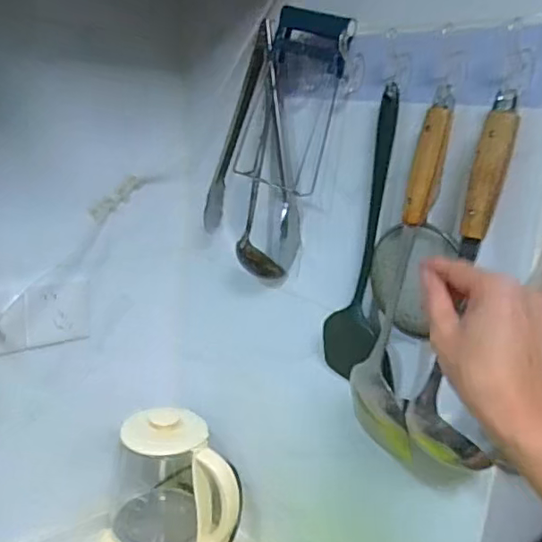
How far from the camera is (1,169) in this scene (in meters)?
0.635

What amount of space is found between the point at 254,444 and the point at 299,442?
0.240 ft

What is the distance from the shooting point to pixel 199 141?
81.8cm

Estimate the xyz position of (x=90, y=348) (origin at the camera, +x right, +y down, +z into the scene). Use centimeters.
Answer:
(-25.9, 11.1, 80.8)

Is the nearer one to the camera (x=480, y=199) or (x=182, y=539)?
(x=480, y=199)

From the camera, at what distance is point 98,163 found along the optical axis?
29.13 inches

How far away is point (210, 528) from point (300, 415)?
20.6 centimetres

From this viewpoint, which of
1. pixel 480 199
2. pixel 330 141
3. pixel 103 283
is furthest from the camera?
pixel 103 283

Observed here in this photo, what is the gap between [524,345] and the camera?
1.006 ft

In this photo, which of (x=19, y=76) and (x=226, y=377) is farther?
(x=226, y=377)

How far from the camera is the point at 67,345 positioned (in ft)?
2.577

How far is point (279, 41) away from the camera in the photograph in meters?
0.615

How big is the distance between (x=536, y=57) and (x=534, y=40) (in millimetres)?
13

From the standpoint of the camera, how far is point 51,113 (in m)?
0.673

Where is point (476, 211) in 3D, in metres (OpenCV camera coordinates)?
(0.169, -0.049, 0.463)

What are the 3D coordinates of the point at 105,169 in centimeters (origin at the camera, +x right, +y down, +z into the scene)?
(-22.0, -13.5, 75.0)

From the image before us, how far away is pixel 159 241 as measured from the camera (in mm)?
833

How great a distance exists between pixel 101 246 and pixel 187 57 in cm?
28.5

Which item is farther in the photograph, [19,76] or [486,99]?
[19,76]

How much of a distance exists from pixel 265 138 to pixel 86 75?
240 millimetres

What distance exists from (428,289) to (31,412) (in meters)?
0.632

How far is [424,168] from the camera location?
499mm

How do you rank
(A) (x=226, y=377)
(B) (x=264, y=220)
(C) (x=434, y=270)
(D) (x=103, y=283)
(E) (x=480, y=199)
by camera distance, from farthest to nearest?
1. (A) (x=226, y=377)
2. (D) (x=103, y=283)
3. (B) (x=264, y=220)
4. (E) (x=480, y=199)
5. (C) (x=434, y=270)
